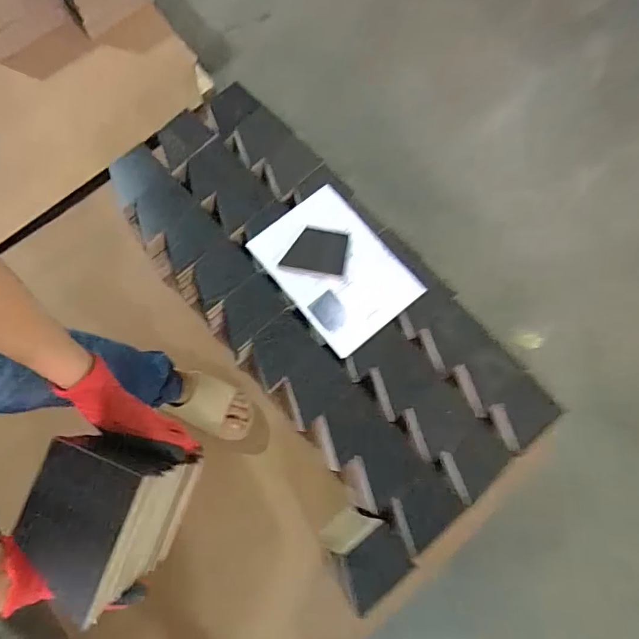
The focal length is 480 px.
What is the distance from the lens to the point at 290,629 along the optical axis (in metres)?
1.00

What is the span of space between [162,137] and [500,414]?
89.6 centimetres

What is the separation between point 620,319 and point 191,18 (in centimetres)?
154.3

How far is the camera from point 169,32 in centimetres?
132.7

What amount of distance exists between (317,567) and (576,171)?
49.68 inches

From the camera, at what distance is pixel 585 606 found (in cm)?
112.2

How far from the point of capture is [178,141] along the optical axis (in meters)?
1.01

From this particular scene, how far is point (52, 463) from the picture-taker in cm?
40.9

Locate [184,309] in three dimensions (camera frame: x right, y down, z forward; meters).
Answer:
(-0.323, -0.024, 1.097)

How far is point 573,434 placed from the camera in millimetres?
1302

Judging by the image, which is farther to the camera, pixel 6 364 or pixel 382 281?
pixel 382 281

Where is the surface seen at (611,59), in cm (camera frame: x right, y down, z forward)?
(82.2, -74.4, 142.0)

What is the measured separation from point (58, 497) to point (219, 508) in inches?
29.46

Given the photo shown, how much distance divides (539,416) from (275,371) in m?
0.48

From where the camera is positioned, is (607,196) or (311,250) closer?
(311,250)

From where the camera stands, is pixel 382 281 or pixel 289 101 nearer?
pixel 382 281

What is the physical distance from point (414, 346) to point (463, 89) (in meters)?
1.00

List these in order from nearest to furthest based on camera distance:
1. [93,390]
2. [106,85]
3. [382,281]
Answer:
[93,390] < [382,281] < [106,85]

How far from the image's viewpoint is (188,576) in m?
1.04

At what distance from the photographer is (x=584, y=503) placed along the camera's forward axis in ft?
4.07

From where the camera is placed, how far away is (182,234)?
3.161 ft

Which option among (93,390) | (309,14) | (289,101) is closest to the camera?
(93,390)

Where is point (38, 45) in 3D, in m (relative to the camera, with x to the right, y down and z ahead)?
(-0.782, -0.763, 1.230)
